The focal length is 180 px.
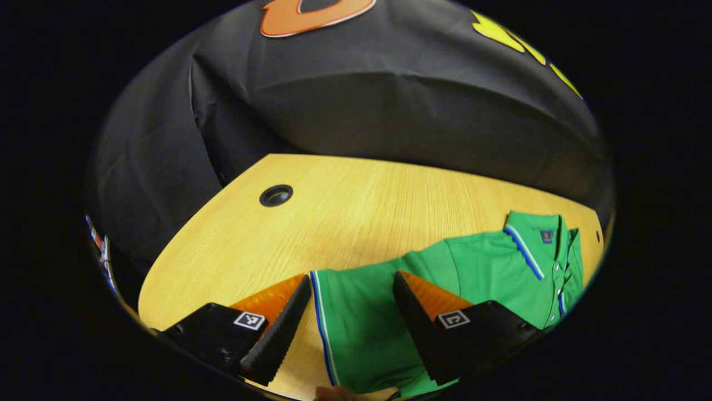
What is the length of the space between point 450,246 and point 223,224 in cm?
26.1

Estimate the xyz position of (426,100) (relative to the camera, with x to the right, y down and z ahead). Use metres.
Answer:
(0.103, -0.167, 0.199)

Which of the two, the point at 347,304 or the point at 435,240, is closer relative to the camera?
the point at 347,304

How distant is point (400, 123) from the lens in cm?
24.1

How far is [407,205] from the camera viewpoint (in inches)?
7.67

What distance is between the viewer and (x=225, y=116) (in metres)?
0.311

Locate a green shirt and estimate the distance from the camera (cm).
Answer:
(489, 267), 12.9 cm

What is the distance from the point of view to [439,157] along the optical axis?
262 millimetres

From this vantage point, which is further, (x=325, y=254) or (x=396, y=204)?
(x=396, y=204)

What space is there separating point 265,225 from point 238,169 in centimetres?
38.5

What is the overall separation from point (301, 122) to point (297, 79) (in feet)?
0.308

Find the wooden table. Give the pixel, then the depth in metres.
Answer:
(345, 211), 0.191 metres

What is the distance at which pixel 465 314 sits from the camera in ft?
0.201

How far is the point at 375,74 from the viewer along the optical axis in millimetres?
191

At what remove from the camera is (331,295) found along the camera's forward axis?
0.410 ft

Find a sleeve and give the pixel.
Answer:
[356,323]

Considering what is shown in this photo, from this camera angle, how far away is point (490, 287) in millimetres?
113

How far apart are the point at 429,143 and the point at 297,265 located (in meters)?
0.263

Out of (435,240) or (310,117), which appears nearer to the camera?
(435,240)

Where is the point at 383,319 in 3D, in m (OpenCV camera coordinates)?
(0.022, 0.104, 0.111)
